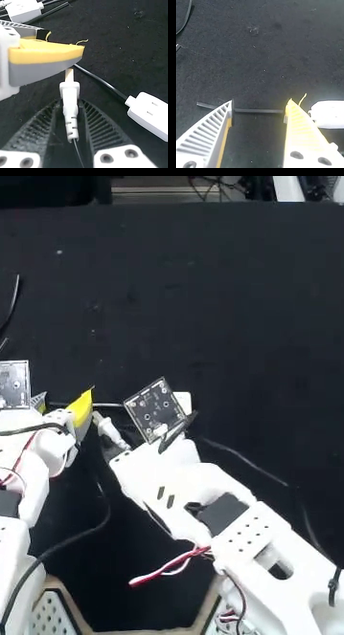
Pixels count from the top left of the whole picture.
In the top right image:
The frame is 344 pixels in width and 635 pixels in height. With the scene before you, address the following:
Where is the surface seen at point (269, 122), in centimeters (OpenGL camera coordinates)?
(1.1, -4.6, -19.0)

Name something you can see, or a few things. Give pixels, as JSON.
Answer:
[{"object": "black cable", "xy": [256, 110]}]

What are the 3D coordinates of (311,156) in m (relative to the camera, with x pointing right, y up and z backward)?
(0.024, -0.034, -0.078)

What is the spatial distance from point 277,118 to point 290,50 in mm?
117

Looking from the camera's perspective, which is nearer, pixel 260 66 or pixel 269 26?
pixel 260 66

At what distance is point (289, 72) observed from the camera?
23.4 cm

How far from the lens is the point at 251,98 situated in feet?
0.659

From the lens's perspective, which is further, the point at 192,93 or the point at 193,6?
the point at 193,6

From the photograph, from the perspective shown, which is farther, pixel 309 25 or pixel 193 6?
pixel 309 25

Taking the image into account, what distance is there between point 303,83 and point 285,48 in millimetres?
66

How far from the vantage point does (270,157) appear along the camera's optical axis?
17.2 cm

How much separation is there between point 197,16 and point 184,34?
0.043m

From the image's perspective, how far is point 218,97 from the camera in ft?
0.628

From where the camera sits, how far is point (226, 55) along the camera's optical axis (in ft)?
0.743

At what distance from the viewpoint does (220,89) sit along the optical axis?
198mm

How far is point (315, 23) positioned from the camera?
306mm

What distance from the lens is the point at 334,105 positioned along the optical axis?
19.8 cm
